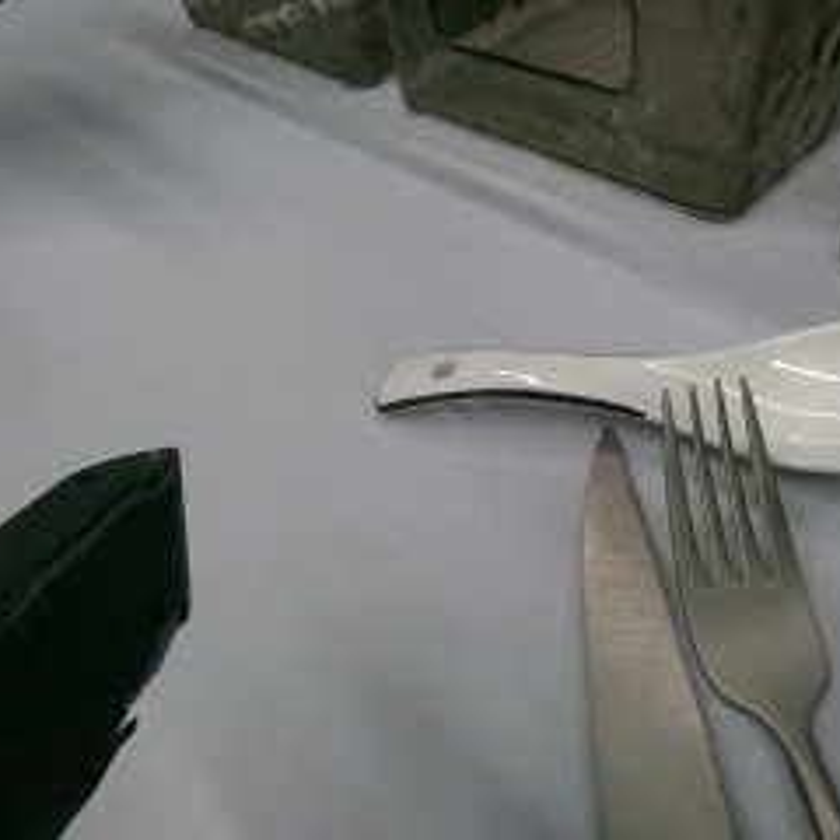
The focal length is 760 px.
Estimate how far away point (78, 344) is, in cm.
23.5
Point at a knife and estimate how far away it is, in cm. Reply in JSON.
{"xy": [656, 785], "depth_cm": 12.7}
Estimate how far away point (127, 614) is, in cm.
7.2
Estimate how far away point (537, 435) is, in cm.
18.1
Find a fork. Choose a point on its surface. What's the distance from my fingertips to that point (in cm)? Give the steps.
Where the fingertips would meet: at (518, 463), depth ~ 11.2 cm
Fork: at (743, 596), depth ~ 14.6 cm
Ahead = object depth - fingertip depth = 14.6 - 11.2 = 3.4 cm
Right of the fingertips ~ 4.6 cm
Down from the fingertips ~ 2.8 cm
Total distance = sqrt(ahead**2 + right**2 + down**2) = sqrt(3.4**2 + 4.6**2 + 2.8**2) = 6.4 cm
